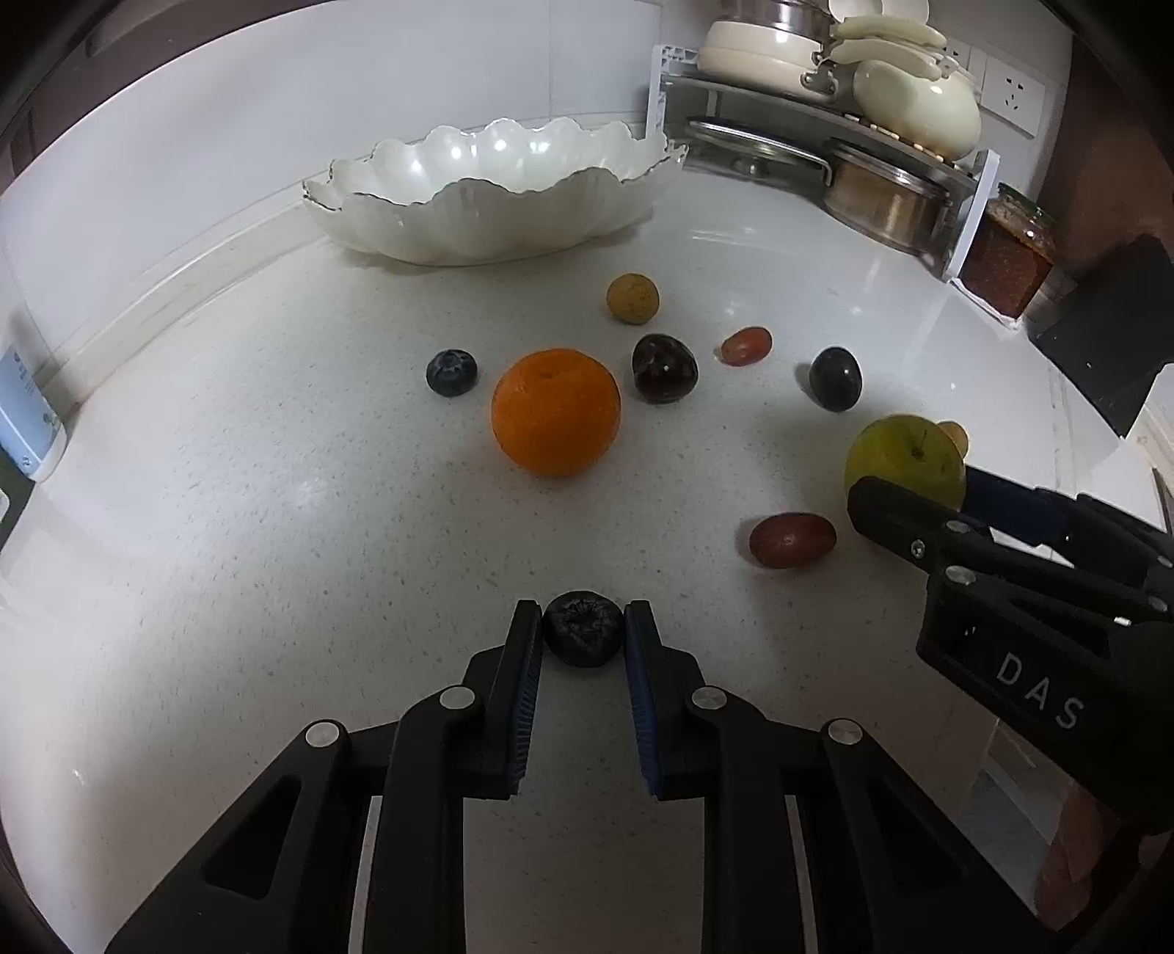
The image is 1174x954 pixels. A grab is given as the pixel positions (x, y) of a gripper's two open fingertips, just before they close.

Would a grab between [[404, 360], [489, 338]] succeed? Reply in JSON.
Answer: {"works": false, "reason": "misses"}

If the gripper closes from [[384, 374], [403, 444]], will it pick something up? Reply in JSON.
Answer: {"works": false, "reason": "misses"}

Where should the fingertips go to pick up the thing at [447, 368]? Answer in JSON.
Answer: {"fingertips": [[407, 395], [501, 368]]}

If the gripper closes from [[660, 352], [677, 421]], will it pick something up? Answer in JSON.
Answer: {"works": true}

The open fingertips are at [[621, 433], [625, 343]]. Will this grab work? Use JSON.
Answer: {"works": false, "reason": "blocked"}

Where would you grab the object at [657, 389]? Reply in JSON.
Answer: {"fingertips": [[605, 375], [717, 397]]}

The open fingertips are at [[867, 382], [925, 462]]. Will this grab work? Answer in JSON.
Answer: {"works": false, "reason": "misses"}

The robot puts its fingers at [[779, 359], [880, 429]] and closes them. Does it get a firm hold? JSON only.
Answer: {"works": true}

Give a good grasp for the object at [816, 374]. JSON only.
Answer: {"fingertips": [[788, 368], [872, 418]]}

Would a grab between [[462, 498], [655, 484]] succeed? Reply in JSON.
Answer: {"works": false, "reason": "slips"}

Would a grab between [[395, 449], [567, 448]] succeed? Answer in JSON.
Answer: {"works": false, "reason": "finger_hits_object"}

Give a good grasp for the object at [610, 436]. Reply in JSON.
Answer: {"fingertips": [[468, 442], [645, 432]]}

